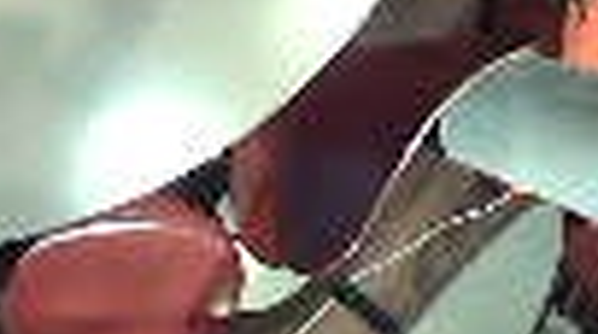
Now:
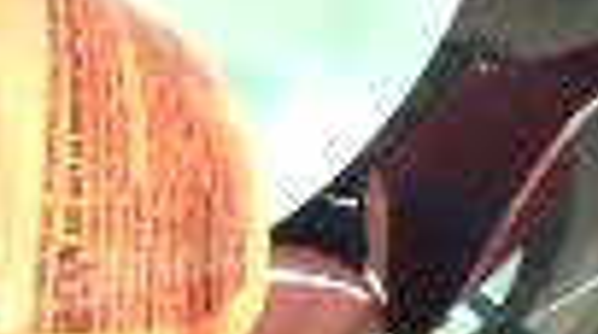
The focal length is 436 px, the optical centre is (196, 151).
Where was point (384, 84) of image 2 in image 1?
[321, 33]
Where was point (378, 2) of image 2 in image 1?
out of view
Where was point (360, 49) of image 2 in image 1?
out of view
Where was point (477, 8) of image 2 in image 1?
hidden
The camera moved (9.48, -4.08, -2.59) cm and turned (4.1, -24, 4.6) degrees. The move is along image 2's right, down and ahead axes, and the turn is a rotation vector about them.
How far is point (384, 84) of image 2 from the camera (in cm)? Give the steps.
Match in image 1: (321, 33)
Lens distortion: too large to triangulate
Estimated depth: about 32.2 cm
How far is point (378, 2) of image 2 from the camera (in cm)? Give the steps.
Match in image 1: out of view, so can't triangulate
Estimated depth: about 30.8 cm
